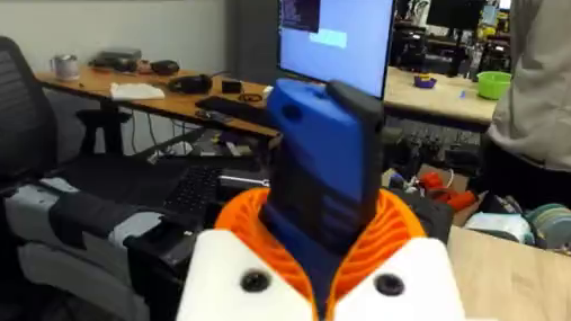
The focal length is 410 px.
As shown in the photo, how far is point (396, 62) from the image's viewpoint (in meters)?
2.809

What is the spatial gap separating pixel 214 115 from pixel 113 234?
4.062 ft

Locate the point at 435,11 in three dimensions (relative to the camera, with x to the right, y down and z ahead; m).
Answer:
(1.752, -1.741, 4.742)

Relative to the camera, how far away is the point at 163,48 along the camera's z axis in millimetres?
2879

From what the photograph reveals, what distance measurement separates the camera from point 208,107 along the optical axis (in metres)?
1.688

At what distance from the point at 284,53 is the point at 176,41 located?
1.472 meters

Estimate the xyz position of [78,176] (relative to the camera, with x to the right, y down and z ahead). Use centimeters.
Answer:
(-87.1, 6.7, 178.3)

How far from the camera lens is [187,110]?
1660 mm

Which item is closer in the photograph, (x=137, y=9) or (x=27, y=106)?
(x=27, y=106)

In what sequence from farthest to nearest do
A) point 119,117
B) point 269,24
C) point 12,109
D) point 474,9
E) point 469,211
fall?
point 474,9 > point 269,24 > point 119,117 > point 12,109 > point 469,211

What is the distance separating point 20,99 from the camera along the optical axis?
174.0 cm

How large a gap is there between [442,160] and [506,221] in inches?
73.94

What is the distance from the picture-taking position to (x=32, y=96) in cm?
179.1

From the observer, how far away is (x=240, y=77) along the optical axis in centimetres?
344.6

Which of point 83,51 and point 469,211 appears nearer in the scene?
point 469,211

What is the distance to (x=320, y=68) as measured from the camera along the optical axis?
1.597m

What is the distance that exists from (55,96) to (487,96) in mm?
2358

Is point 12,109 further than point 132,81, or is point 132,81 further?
point 132,81

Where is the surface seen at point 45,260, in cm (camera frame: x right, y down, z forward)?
(-27.0, 11.3, 47.7)

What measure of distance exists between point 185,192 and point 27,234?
1.422 feet

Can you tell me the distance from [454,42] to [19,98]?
4319mm

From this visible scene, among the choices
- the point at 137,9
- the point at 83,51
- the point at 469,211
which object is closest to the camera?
the point at 469,211

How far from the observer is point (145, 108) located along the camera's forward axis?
5.576ft
